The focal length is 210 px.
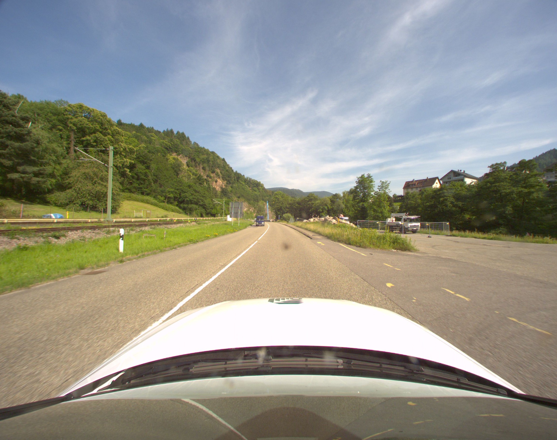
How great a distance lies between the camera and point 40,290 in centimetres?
487

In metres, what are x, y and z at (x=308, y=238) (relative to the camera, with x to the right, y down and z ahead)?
(2.05, 1.57, 16.72)

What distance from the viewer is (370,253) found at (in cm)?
1005

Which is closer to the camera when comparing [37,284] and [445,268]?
[37,284]

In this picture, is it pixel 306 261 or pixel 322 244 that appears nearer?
pixel 306 261

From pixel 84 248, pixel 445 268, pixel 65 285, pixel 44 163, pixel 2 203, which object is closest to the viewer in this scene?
pixel 65 285

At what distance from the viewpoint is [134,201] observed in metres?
70.9

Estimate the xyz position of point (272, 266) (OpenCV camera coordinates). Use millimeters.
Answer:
(-329, 1552, 6885)

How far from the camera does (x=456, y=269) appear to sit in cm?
718

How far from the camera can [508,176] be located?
183 ft

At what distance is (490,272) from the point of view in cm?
694

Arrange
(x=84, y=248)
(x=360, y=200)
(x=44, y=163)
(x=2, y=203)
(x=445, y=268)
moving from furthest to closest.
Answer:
1. (x=360, y=200)
2. (x=44, y=163)
3. (x=2, y=203)
4. (x=84, y=248)
5. (x=445, y=268)

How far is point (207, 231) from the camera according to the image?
21476 millimetres

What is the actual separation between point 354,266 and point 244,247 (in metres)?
6.80

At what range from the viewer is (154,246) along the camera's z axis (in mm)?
10760

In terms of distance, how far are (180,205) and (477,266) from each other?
85.2 meters

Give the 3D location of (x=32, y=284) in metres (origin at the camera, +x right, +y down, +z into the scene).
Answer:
(-6.15, 1.61, 5.14)

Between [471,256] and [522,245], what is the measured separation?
14.6m

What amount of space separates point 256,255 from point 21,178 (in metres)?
46.6

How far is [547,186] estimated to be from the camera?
63739mm

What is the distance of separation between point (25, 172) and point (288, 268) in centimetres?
5028

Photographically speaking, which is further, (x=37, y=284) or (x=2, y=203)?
(x=2, y=203)

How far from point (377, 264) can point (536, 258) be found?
11.0 m
